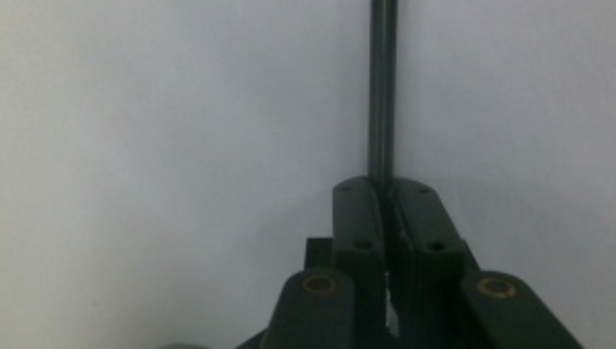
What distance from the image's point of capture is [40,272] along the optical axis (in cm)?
13.2

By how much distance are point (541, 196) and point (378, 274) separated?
0.052 m

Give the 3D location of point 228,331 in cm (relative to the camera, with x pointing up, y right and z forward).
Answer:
(-4.3, -2.1, 12.2)

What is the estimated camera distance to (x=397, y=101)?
0.342 feet

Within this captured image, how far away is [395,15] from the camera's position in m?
0.101

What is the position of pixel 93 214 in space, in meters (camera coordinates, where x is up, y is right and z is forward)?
(-0.011, -0.058, 0.126)

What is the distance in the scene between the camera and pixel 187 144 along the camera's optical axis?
11.7cm

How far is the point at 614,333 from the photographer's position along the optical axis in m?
0.100

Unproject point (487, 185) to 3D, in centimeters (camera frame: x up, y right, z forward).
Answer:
(-0.3, 4.2, 10.2)

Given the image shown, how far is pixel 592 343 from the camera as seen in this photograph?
10.2 centimetres

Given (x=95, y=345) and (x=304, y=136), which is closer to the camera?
(x=304, y=136)

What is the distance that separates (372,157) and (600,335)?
71 mm

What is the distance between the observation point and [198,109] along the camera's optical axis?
11.5cm

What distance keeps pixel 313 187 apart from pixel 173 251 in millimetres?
43

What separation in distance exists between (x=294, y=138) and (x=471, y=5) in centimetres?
5.1

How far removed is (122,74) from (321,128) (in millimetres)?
53

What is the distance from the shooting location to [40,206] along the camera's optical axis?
5.08 inches

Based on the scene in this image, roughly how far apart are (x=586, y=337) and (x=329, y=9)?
100 mm

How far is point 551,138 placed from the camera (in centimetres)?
9.8

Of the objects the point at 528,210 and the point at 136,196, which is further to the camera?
the point at 136,196
